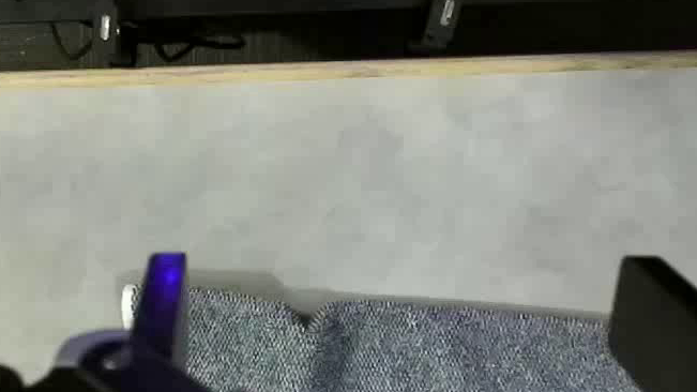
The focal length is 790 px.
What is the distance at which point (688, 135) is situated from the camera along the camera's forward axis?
0.605 m

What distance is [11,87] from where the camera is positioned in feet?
1.831

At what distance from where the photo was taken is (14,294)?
575 millimetres

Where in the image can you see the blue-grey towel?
(451, 374)

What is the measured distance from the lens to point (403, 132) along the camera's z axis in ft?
1.922

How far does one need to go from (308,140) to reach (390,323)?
149mm

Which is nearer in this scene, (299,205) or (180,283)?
(180,283)

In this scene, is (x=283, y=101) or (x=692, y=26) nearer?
(x=283, y=101)

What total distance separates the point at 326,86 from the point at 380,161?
6.8 centimetres

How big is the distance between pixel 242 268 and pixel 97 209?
0.386 feet

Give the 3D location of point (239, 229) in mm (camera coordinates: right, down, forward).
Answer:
(-82, 25, 584)

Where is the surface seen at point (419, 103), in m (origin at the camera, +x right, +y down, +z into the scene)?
(0.050, -0.068, 0.584)

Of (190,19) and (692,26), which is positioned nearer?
(190,19)

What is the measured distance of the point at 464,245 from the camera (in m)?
0.599

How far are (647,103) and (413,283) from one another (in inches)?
8.41

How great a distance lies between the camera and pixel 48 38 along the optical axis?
1283 mm

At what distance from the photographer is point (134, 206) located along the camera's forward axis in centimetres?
57.6

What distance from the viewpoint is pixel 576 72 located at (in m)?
0.592
